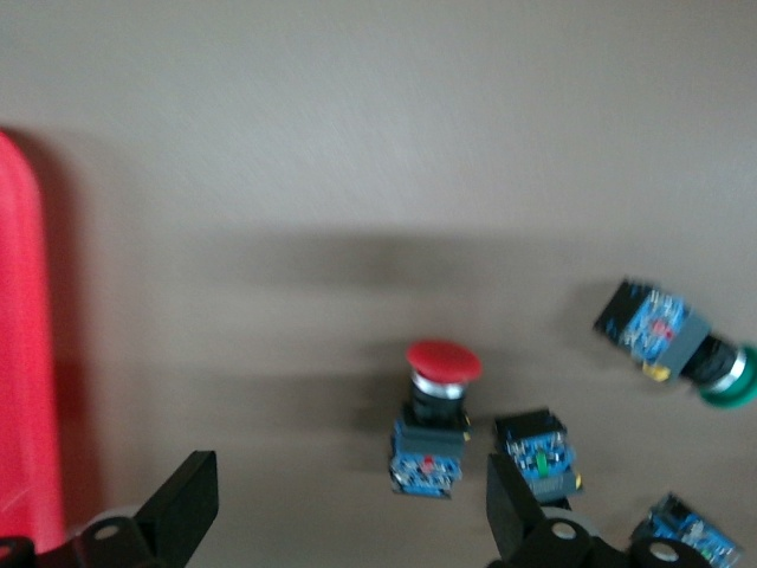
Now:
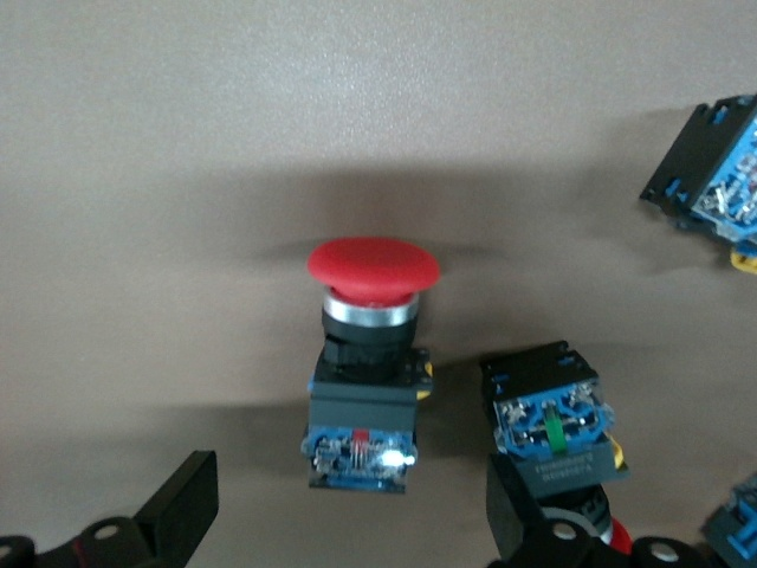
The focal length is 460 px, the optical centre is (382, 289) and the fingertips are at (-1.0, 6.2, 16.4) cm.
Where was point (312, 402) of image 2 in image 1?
[399, 437]
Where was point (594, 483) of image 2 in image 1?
[563, 497]
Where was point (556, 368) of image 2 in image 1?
[543, 424]
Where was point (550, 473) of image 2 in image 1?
[538, 489]
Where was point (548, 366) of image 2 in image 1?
[537, 422]
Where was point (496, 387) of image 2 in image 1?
[508, 434]
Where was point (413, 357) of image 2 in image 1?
[457, 415]
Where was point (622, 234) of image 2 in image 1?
[583, 346]
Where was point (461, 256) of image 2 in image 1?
[489, 354]
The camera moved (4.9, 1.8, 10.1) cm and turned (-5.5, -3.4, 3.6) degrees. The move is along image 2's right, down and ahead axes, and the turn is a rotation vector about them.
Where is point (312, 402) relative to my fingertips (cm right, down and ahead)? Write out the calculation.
Match in image 1: (399, 437)
Lens distortion: small
With the camera's turn undone = (399, 437) rotated by (5.5, 3.4, -3.6) degrees = (433, 388)
Shift in x = 433 - 312 = 121 px
Pixels from centre = 433 - 382 = 51 px
Depth = (focal length * move right - pixels from centre * move ahead) / shift = (460 * 4.9 - 51 * 10.1) / 121 = (2254 - 515.1) / 121 = 1738.9 / 121 = 14.4 cm
Right of the camera = (x - centre x) * depth / focal length = (312 - 382) * 14.4 / 460 = -2.2 cm
Down from the camera = (y - centre y) * depth / focal length = (402 - 289) * 14.4 / 460 = 3.5 cm
From the fingertips = (right, down, depth) - fingertips = (-2.2, 3.5, 14.4) - (-1.0, 6.2, 16.4) = (-1.2, -2.7, -2.0) cm
Is that point where the fingertips would close? no
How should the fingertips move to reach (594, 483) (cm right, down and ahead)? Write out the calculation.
Match in image 1: (563, 497)
Lens distortion: small
With the camera's turn undone = (563, 497) rotated by (5.5, 3.4, -3.6) degrees = (599, 438)
Shift in y = 438 - 483 = -45 px
Pixels from centre = 438 - 289 = 149 px
Depth = (focal length * move down - pixels from centre * move ahead) / shift = (460 * 1.8 - 149 * 10.1) / (-45) = (828 - 1504.9) / (-45) = -676.9 / (-45) = 15.0 cm
Right of the camera ~ 7.0 cm
Down from the camera ~ 6.4 cm
From the fingertips = (right, down, depth) - fingertips = (7.0, 6.4, 15.0) - (-1.0, 6.2, 16.4) = (8.0, 0.2, -1.4) cm
Is that point where the fingertips would close? no
